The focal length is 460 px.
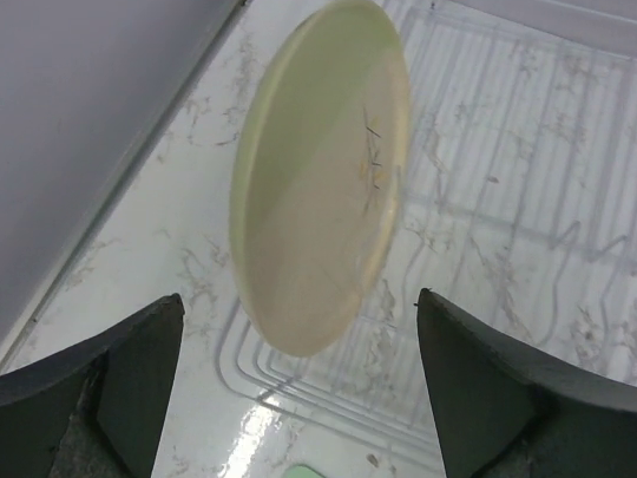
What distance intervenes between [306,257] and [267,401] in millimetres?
147

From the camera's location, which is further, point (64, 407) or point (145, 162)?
point (145, 162)

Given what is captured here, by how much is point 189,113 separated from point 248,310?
0.921 feet

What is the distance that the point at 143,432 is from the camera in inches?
4.36

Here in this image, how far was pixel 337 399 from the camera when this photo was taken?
1.142 feet

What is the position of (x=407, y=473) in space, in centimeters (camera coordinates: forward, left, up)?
(33.0, -6.4, -16.9)

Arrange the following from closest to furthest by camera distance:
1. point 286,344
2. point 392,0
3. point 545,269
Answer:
1. point 286,344
2. point 545,269
3. point 392,0

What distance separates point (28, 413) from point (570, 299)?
387 mm

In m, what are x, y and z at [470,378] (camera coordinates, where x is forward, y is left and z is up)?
(0.102, -0.033, -0.031)

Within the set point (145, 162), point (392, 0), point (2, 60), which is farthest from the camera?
point (392, 0)

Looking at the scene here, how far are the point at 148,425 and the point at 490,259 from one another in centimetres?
32.5

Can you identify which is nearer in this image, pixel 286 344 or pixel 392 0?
pixel 286 344

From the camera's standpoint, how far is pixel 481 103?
16.90 inches

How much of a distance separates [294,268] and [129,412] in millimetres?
153

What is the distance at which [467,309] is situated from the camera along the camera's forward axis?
36.8 cm

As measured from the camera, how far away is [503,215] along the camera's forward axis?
39.2 centimetres

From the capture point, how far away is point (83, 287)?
383mm

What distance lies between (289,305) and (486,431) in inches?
6.61

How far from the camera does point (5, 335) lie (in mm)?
392

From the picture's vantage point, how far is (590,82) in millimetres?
432

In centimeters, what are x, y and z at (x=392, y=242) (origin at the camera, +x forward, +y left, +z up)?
(38.7, -6.1, -0.3)

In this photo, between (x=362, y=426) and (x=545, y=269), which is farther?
(x=545, y=269)

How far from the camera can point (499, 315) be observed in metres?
0.365
